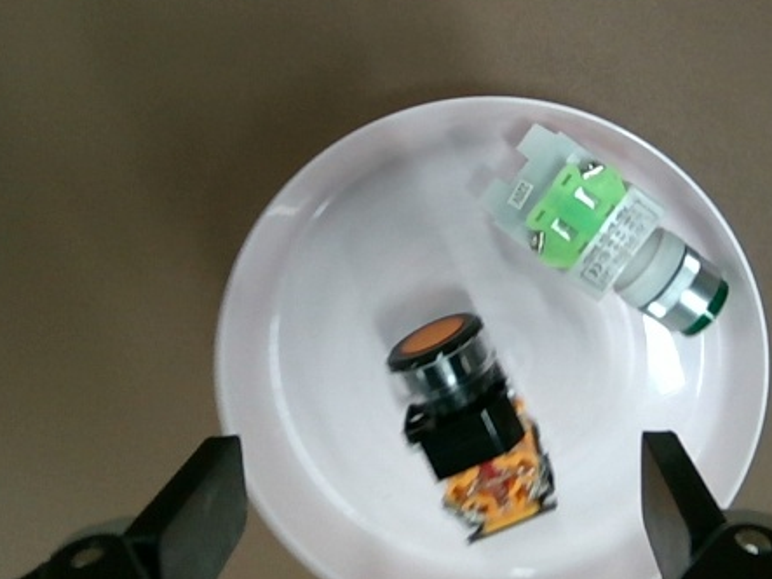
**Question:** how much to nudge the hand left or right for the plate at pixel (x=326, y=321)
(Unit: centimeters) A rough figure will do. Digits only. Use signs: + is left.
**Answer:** 5

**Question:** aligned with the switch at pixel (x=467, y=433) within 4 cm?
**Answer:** Yes.

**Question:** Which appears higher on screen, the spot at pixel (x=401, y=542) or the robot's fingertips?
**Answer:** The robot's fingertips.

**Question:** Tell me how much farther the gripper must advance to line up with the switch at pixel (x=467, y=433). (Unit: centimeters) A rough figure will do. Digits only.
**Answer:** 5

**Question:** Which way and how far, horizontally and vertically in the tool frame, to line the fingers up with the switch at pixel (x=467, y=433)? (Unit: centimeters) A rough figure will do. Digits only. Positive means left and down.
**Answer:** [-1, 2]

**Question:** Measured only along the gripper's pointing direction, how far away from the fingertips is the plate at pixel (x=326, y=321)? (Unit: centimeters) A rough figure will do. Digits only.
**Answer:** 8

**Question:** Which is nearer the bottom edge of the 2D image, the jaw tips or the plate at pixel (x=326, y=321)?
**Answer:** The jaw tips.

